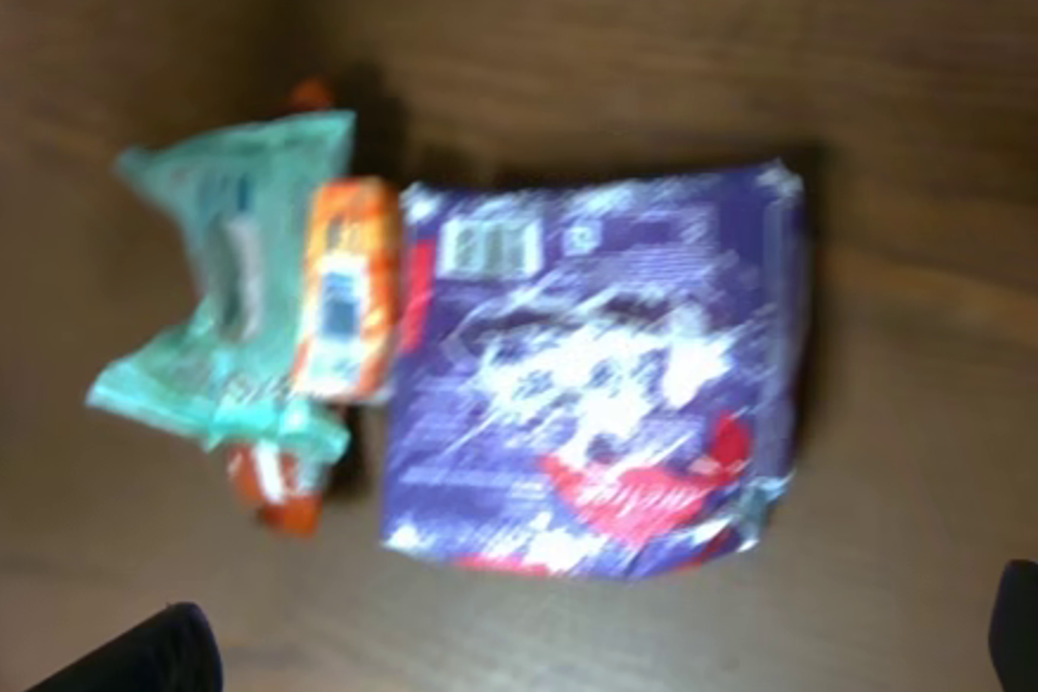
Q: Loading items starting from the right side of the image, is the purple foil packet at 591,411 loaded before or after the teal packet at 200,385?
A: before
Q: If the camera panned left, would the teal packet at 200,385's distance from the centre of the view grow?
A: no
